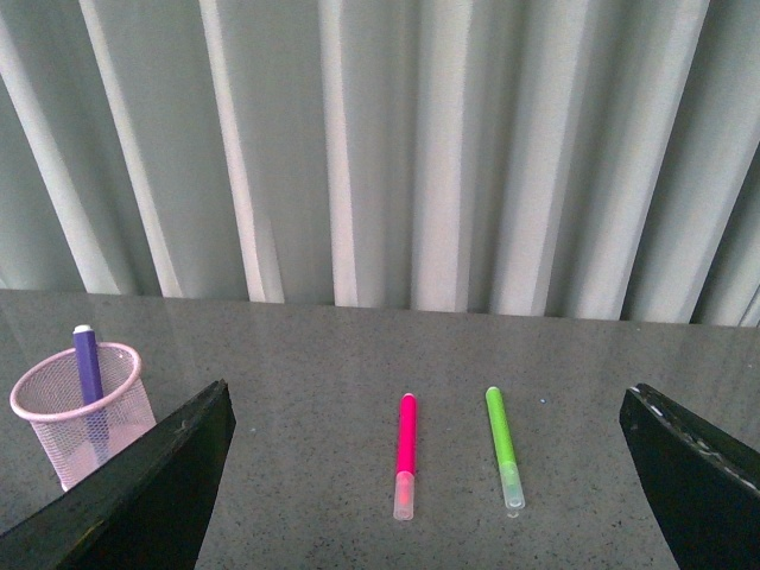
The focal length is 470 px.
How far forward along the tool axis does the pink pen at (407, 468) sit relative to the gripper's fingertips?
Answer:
Approximately 19.9 cm
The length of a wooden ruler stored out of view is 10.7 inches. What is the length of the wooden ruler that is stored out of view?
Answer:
10.7 inches
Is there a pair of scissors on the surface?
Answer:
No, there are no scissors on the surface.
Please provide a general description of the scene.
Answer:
A dark grey speckled surface stands before a pale, pleated curtain. A pink marker and a green marker lie on the surface, while a pink mesh cup holding a purple marker stands at the left. Two black gripper fingers extend into view from the lower left and lower right.
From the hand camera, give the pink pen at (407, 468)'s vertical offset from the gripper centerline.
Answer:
Down: 26.6 cm
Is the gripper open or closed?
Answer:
It is open.
